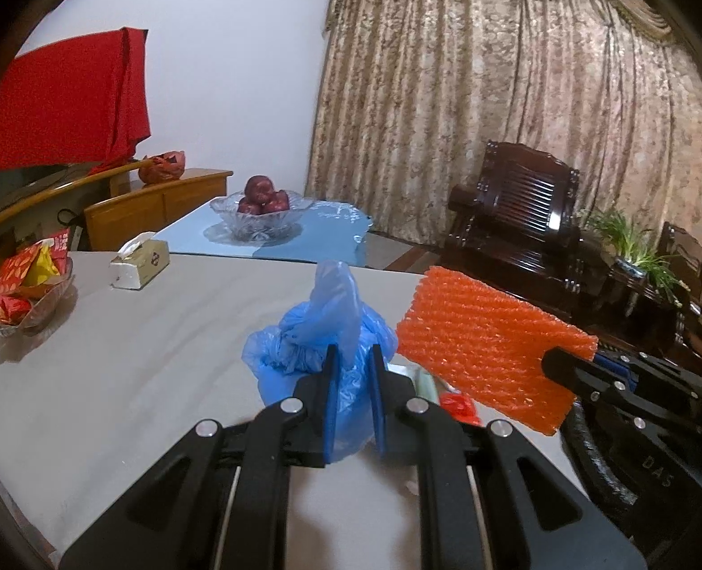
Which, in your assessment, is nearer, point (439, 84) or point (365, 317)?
point (365, 317)

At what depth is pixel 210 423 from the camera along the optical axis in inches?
2.63

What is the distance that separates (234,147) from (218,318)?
5.749 ft

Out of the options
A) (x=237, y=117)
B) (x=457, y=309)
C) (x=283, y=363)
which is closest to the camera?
(x=283, y=363)

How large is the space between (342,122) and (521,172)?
5.080ft

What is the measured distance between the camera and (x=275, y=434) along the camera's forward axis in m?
0.065

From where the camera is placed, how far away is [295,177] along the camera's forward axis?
2365 millimetres

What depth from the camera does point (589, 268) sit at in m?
1.363

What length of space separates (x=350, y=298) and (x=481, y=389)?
0.330 feet

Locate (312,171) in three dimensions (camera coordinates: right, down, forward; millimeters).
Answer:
(-373, -1089, 2473)

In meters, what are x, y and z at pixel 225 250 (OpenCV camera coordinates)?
(-0.284, -0.079, 0.577)

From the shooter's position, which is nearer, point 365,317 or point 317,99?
point 365,317

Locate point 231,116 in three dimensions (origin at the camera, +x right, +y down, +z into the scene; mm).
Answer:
(-821, -1157, 1497)

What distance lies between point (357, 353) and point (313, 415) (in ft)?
0.146

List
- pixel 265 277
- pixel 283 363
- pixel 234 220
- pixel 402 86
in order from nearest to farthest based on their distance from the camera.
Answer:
pixel 283 363 → pixel 265 277 → pixel 234 220 → pixel 402 86

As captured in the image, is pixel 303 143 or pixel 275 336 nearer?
pixel 275 336

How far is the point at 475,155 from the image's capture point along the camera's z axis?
5.652 feet

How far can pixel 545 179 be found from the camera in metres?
1.397

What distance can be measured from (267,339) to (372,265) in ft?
5.453

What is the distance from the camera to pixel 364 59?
1.804m

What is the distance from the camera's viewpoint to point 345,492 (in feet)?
0.614

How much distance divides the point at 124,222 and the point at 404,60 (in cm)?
225.9

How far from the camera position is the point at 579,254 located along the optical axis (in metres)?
0.969
